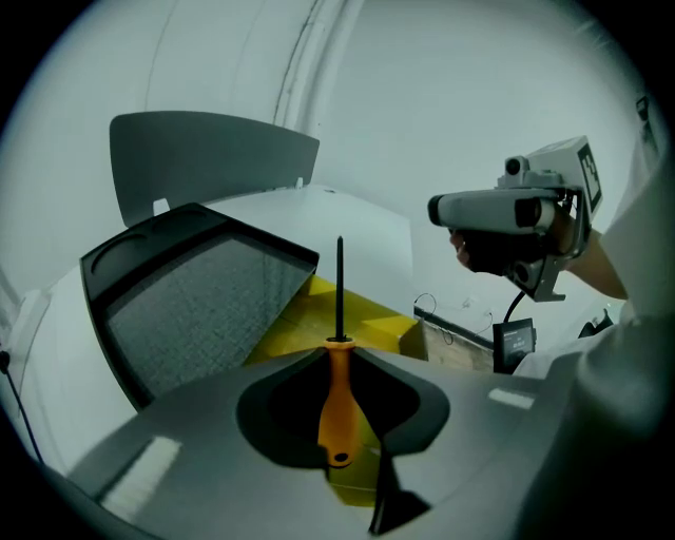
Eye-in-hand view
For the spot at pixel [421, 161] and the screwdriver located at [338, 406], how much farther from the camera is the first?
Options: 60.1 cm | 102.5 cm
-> 60.1 cm
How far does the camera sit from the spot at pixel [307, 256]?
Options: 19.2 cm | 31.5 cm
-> 19.2 cm
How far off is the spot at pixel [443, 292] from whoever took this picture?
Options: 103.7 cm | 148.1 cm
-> 103.7 cm
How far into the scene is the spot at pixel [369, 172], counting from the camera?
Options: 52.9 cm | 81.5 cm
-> 81.5 cm
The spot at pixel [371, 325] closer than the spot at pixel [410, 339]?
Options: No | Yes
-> No
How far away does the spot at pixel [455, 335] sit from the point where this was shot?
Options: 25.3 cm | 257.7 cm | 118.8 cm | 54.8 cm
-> 118.8 cm
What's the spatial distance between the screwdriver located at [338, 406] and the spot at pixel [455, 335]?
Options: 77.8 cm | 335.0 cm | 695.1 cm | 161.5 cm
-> 161.5 cm
